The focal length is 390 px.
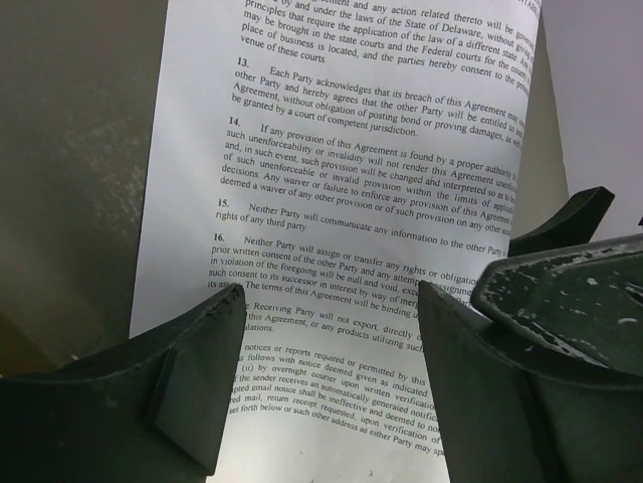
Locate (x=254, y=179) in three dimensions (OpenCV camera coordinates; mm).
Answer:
(-27, -23, 147)

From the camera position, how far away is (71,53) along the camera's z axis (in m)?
0.109

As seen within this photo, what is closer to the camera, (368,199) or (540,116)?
(368,199)

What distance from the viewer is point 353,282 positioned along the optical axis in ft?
0.523

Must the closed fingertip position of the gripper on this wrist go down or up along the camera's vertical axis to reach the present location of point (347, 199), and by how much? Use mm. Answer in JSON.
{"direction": "up", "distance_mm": 36}

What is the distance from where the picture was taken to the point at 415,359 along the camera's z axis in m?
0.162

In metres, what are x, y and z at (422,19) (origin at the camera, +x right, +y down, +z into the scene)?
(0.037, -0.087, 0.152)

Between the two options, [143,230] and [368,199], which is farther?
[368,199]

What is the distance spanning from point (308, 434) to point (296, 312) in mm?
62

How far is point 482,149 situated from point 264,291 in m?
0.103

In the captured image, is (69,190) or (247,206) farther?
(247,206)

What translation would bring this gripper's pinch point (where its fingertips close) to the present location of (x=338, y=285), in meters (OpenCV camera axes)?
(0.004, -0.002, 0.010)

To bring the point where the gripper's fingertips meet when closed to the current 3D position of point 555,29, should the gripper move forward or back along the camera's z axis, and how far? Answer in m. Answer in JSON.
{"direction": "forward", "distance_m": 0.158}

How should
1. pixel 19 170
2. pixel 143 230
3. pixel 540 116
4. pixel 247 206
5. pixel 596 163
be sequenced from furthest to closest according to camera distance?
pixel 596 163 → pixel 540 116 → pixel 247 206 → pixel 143 230 → pixel 19 170

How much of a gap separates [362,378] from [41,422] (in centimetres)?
13.1

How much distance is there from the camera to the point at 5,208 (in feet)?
0.342

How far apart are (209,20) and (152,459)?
13.0 cm

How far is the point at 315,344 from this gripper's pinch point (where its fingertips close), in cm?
2.9

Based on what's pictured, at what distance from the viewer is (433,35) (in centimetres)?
15.2

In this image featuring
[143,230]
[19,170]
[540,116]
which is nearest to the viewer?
[19,170]

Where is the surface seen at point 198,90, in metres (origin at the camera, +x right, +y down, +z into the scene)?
(-0.044, -0.052, 0.132)

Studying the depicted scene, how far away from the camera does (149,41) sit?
12.1cm

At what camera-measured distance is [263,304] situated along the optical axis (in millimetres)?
157

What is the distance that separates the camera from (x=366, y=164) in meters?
0.155

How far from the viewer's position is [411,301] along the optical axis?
0.526ft

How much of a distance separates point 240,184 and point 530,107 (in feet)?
0.801

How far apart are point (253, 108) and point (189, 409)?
10.2cm
